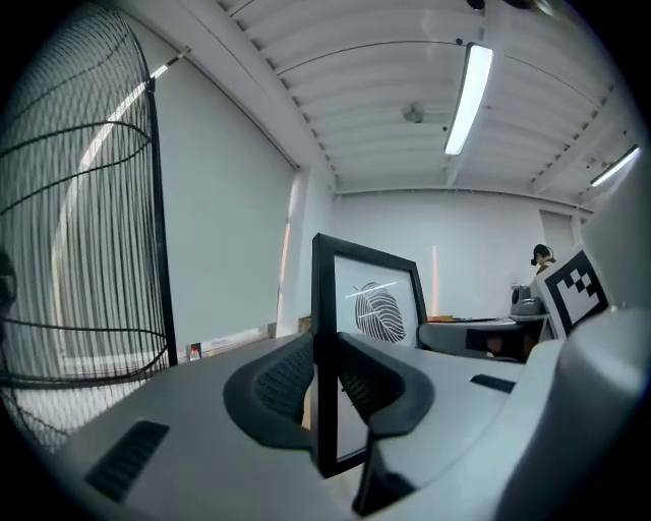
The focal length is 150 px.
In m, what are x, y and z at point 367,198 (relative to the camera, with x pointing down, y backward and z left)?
(-1.246, -3.027, -0.842)

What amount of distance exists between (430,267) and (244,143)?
128.99 inches

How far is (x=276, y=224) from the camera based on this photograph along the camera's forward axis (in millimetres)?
1798

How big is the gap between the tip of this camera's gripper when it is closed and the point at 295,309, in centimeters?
185.3

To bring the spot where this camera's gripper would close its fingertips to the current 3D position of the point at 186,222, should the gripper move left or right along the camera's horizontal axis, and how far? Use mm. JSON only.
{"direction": "left", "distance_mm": 997}

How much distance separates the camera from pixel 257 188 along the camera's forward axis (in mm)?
1469

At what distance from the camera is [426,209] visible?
2.650 m

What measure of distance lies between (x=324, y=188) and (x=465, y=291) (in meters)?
3.212

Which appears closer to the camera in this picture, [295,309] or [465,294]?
[295,309]

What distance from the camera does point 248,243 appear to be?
4.653 feet

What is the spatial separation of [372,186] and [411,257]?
155.8 centimetres

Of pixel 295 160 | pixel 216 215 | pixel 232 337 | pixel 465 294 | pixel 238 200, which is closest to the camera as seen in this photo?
pixel 216 215

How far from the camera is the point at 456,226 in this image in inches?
95.98

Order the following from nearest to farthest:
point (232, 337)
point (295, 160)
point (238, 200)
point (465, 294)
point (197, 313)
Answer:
point (197, 313) < point (238, 200) < point (232, 337) < point (295, 160) < point (465, 294)

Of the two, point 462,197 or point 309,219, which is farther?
point 462,197

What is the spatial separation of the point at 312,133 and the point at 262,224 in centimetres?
147.3

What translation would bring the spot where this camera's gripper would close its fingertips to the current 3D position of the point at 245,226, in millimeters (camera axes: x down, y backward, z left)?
(-366, -1258, 795)

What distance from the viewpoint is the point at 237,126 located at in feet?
3.531

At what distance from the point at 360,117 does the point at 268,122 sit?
3.745 feet

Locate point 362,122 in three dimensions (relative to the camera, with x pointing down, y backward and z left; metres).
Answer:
(-1.795, -1.607, -0.466)

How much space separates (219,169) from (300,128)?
3.630 ft

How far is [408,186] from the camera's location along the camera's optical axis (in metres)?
2.599

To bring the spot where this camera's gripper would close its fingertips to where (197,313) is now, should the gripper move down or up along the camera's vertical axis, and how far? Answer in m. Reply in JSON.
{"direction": "down", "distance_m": 0.365}

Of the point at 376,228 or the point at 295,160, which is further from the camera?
the point at 376,228

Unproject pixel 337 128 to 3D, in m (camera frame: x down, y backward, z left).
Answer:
(-1.789, -1.741, -0.137)

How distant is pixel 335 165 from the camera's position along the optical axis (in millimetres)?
2512

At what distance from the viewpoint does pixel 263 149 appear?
4.795 ft
